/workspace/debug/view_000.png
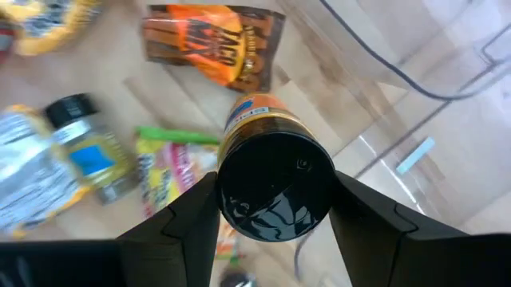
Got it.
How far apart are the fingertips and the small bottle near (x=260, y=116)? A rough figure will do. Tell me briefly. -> 0.03 metres in a straight line.
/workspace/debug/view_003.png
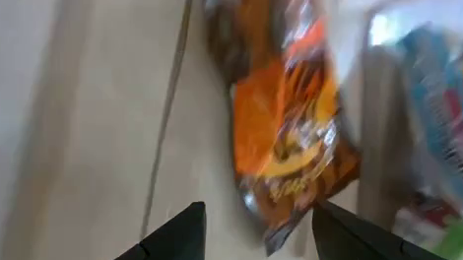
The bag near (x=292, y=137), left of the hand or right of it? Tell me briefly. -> Right, that's it.
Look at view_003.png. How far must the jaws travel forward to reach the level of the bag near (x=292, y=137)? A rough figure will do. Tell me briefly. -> Approximately 0.04 metres.
